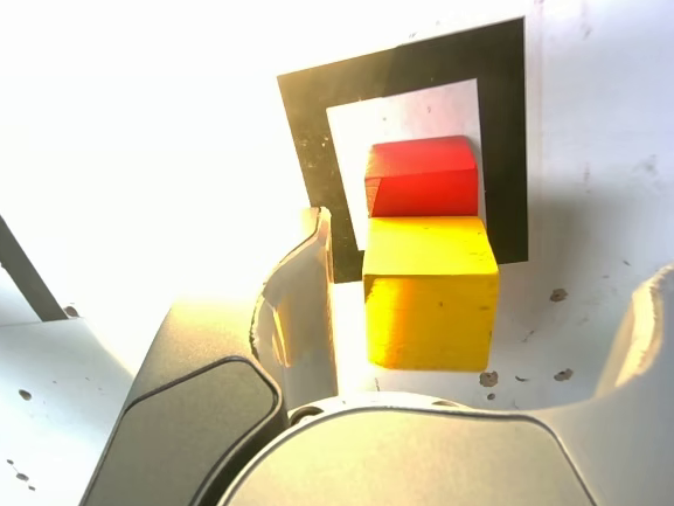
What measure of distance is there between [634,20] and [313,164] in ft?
0.431

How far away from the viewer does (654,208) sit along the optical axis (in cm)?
19.9

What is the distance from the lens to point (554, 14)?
16.7 cm

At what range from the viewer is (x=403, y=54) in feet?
0.588

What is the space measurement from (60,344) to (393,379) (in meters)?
0.214

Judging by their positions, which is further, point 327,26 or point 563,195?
point 563,195

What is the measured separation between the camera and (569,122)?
18.5 centimetres

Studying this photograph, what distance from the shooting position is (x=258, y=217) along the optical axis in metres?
0.223

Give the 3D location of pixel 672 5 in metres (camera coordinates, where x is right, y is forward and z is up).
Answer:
(0.117, 0.162, 0.086)

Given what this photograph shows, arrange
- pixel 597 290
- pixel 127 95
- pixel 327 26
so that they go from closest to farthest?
pixel 327 26
pixel 127 95
pixel 597 290

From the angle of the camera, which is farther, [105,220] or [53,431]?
[53,431]

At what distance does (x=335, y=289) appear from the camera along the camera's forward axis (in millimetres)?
241

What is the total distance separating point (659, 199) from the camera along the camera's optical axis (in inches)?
7.76

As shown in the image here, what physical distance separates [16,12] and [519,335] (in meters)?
0.278

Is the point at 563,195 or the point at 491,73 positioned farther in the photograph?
the point at 563,195

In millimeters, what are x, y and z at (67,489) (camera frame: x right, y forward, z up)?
(-232, 381, -203)

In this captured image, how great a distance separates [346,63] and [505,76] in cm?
6.2

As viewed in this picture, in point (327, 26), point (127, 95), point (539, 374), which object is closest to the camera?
point (327, 26)

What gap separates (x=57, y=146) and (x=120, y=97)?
46 millimetres

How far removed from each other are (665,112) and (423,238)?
113mm

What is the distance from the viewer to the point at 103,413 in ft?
1.051

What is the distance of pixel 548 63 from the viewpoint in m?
0.175

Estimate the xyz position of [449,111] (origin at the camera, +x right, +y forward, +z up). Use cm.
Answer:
(4.6, 18.8, 5.8)
